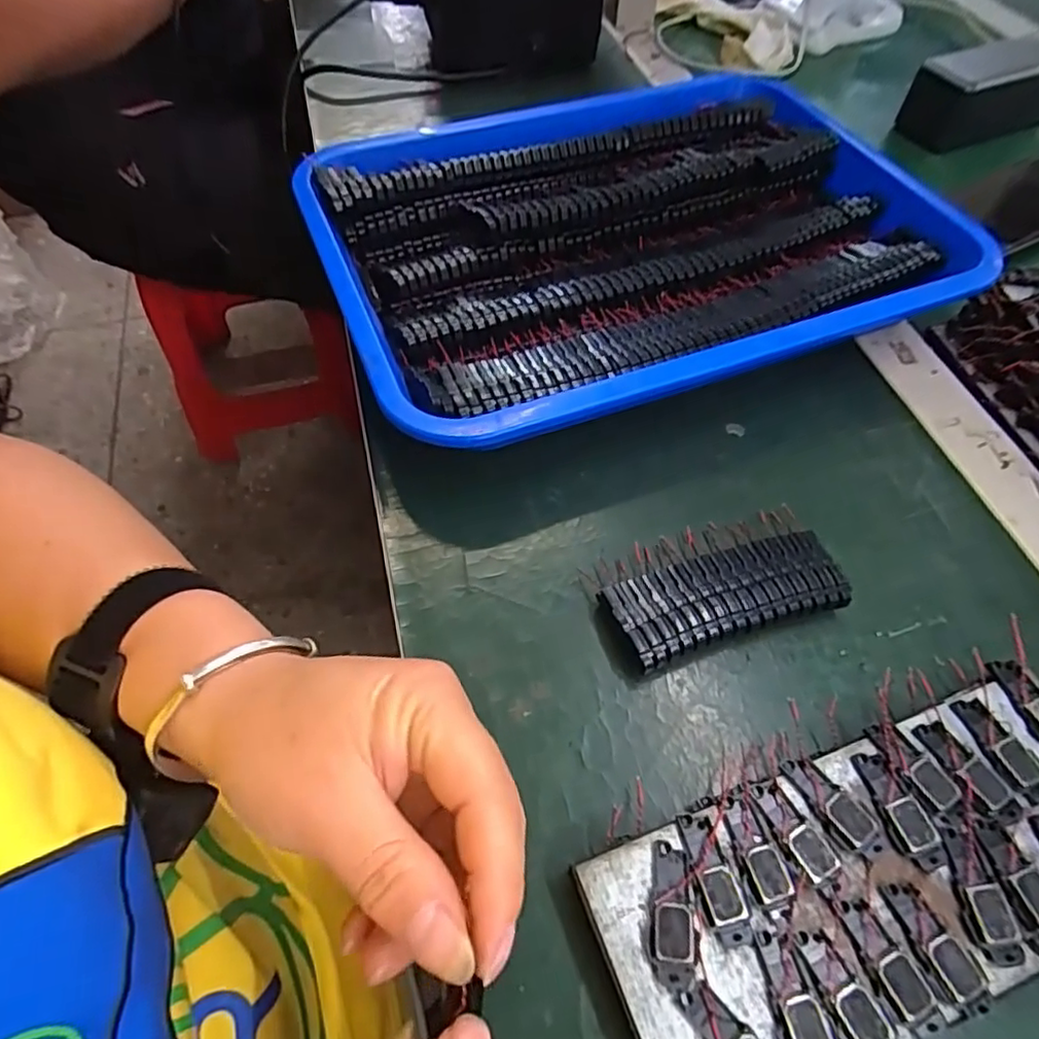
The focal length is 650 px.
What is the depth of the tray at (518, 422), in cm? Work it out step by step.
Edge pixels: (374, 401), (976, 222)
Real size: about 38.2 cm
Size in the image = sqrt((976 - 374)^2 + (401 - 222)^2) = 628 px
Depth = focal length * real size / size in the image = 650 * 38.2 / 628 = 39.5 cm
